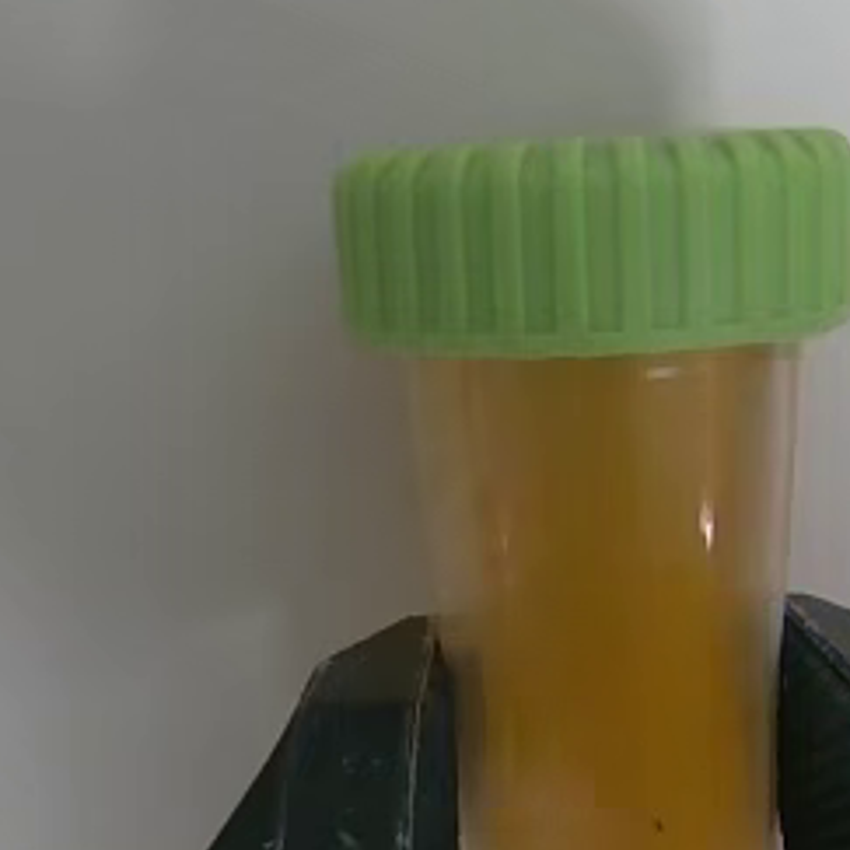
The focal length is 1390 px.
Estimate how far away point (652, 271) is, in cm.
7.4
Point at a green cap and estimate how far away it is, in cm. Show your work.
Pixel: (711, 239)
Opposite edges: (593, 137), (602, 354)
Size in pixels = √((602 − 593)² + (354 − 137)²) = 217 px
Real size ≈ 1.2 cm
Depth = focal length × real size / size in pixels = 1390 × 1.2 / 217 = 7.7 cm
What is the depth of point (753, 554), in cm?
8.6
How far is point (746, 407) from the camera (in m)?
0.083
